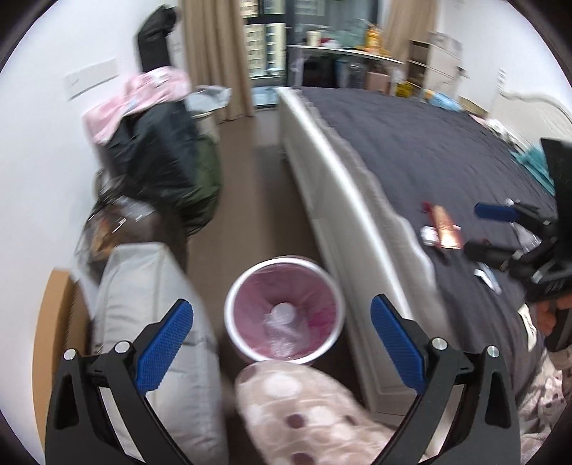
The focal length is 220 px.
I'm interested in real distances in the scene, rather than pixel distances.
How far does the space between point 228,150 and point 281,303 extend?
3.989 ft

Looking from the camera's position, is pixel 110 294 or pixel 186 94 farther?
pixel 186 94

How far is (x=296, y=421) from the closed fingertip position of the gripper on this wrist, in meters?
0.15

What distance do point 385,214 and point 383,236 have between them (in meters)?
0.04

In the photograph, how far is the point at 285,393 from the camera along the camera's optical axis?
0.636 ft

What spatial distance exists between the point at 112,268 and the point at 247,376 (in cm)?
38.8

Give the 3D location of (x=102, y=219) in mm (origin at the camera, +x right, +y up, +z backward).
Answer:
(-503, 57, -459)

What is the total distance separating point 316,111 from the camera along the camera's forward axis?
0.65 metres

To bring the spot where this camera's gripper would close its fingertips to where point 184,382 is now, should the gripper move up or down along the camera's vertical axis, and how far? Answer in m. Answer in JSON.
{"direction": "down", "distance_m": 0.218}

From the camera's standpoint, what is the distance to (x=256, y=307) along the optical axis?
59.6 cm

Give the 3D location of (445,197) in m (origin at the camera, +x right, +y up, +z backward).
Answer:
(0.375, 0.098, -0.400)

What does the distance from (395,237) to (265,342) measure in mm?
462

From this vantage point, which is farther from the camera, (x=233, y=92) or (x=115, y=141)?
(x=233, y=92)

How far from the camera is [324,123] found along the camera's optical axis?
1.900 ft

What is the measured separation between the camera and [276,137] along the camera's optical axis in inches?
61.35

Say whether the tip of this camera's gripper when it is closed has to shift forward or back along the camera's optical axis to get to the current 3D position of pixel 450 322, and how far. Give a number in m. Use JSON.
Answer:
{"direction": "forward", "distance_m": 0.073}

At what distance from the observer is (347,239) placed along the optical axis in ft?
1.74

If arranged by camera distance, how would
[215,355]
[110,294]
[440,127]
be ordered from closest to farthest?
[110,294] < [215,355] < [440,127]

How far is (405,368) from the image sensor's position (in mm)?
64

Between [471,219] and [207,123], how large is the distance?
1.47 m

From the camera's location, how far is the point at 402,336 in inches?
2.86

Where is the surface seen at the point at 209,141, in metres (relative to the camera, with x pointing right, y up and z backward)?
(-0.372, 0.494, -0.984)

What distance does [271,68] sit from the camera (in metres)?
2.74

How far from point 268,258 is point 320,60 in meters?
2.48

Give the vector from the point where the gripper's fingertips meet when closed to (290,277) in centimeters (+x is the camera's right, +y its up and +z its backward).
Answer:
(1.8, -6.2, -44.4)

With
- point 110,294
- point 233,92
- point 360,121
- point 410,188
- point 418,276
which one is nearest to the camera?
point 418,276

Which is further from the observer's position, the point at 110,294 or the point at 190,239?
the point at 190,239
